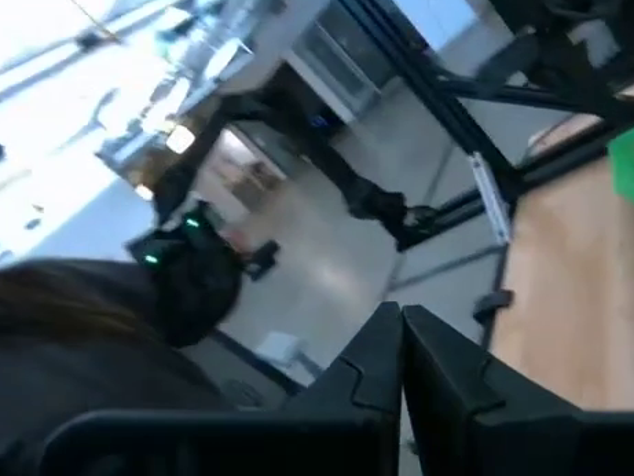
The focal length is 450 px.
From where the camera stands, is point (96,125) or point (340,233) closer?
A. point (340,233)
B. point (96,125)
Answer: A
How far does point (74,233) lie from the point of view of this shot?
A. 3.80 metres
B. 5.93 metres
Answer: A
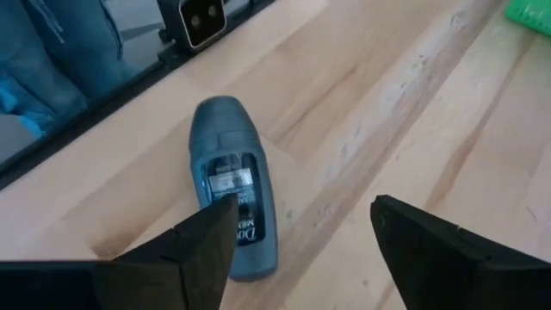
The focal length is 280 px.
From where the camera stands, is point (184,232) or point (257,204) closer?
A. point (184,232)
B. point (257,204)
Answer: A
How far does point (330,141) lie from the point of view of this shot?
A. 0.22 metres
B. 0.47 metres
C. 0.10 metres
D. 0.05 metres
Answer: A
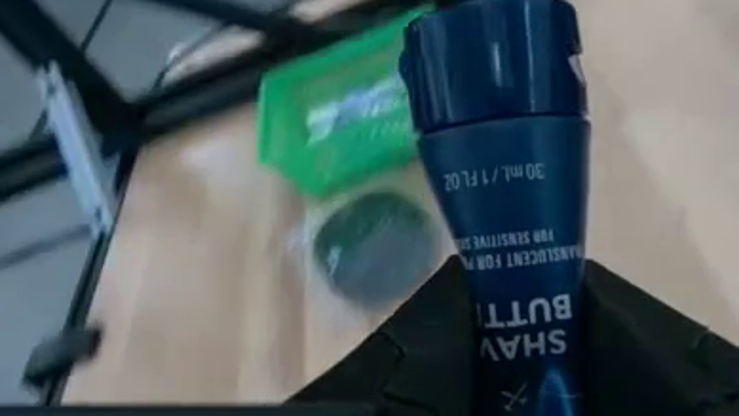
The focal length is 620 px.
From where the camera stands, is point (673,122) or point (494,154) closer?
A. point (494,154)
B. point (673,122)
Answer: A
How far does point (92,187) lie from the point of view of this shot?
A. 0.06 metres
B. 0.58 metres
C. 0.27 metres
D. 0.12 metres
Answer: B
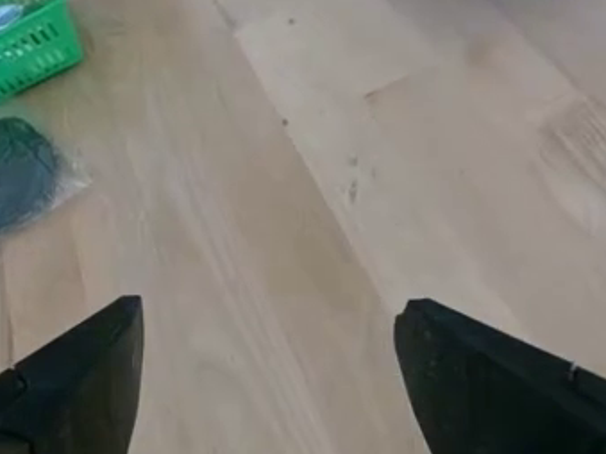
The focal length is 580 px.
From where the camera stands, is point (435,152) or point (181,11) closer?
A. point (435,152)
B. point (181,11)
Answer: A
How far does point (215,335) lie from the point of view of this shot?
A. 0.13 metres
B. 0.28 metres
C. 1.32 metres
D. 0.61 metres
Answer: B
